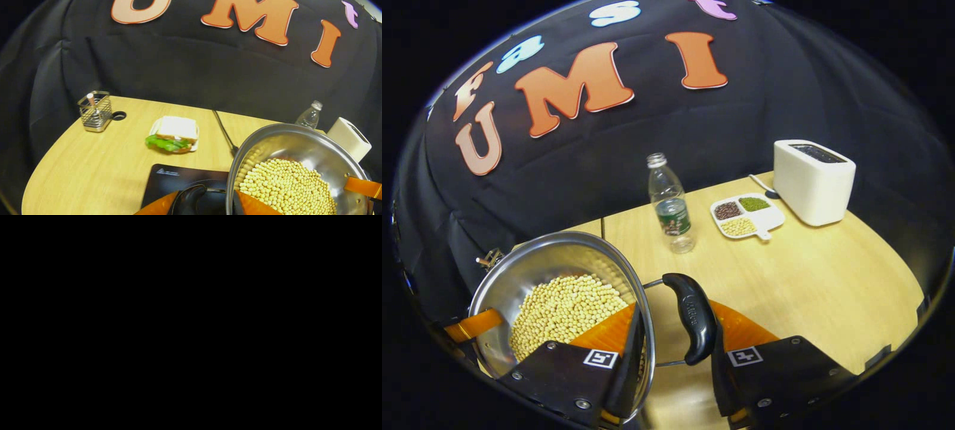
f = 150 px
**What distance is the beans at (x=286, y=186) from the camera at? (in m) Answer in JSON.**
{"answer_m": 0.155}

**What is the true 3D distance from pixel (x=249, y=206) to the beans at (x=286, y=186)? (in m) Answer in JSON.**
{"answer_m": 0.121}

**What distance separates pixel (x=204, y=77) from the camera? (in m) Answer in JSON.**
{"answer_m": 0.579}

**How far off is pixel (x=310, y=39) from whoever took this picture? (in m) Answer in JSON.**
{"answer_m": 0.434}

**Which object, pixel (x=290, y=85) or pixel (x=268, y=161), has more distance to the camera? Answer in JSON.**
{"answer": "pixel (x=290, y=85)"}

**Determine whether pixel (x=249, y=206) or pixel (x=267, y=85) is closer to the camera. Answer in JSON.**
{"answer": "pixel (x=249, y=206)"}

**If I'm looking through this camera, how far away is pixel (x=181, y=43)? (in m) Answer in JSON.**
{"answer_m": 0.513}

